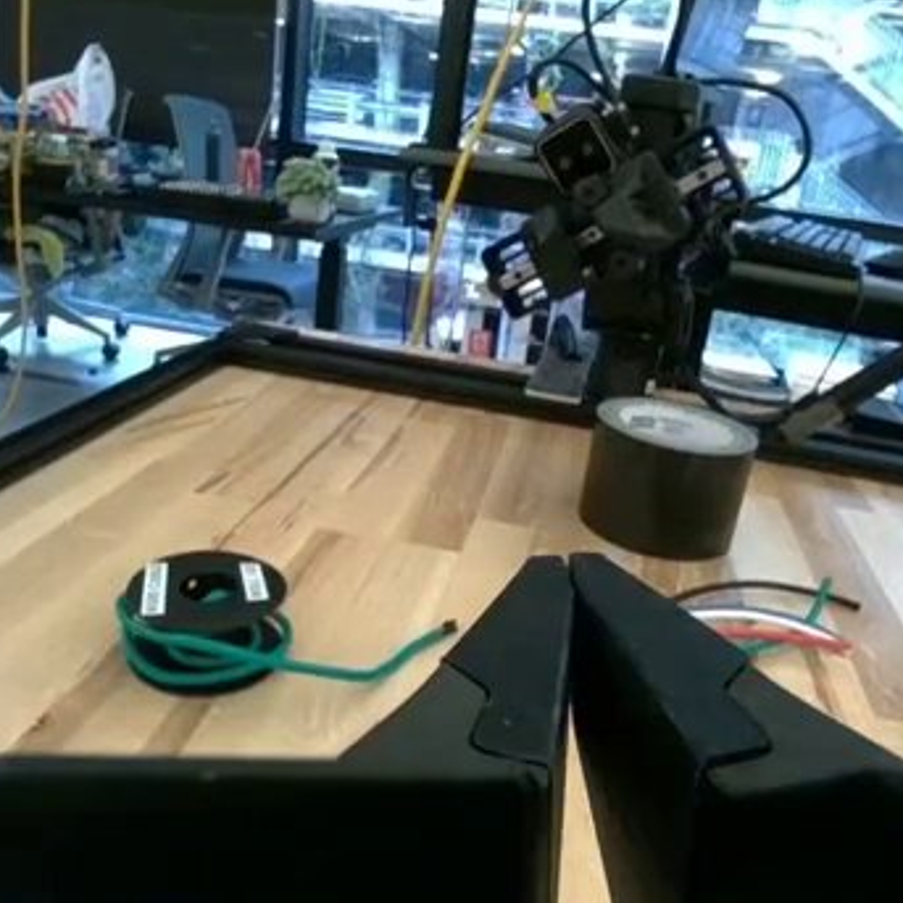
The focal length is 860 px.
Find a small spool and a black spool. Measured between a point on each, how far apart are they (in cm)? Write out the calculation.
Small spool: pixel (670, 462), depth ≈ 51.8 cm
Black spool: pixel (167, 593), depth ≈ 37.1 cm
Offset across the image ≈ 25.9 cm
Depth offset = 51.8 − 37.1 = 14.7 cm
Straight-line distance = √(offset across the image² + depth offset²) = √(25.9² + 14.7²) = 29.8 cm
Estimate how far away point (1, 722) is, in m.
0.332
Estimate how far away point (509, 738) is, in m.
0.061
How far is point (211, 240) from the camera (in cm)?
334.0
